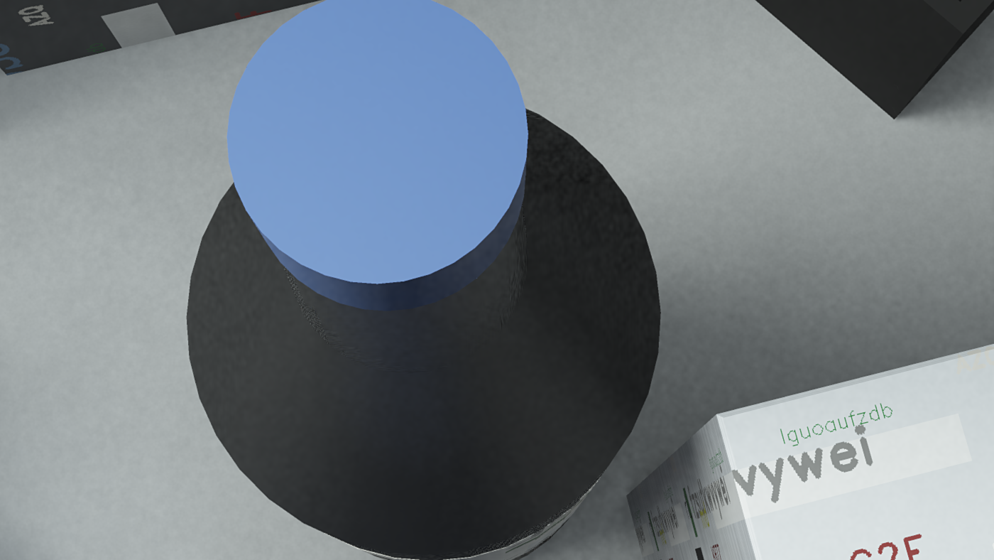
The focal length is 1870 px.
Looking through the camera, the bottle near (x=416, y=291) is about 191 mm away.
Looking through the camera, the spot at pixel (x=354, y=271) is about 184 mm away.
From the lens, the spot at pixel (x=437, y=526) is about 285 mm away.
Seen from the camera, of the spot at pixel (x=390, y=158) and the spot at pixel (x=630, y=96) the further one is the spot at pixel (x=630, y=96).
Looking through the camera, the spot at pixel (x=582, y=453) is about 286 mm away.
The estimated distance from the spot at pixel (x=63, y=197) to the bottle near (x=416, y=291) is 321 mm.
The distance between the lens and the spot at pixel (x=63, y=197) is 493 mm.
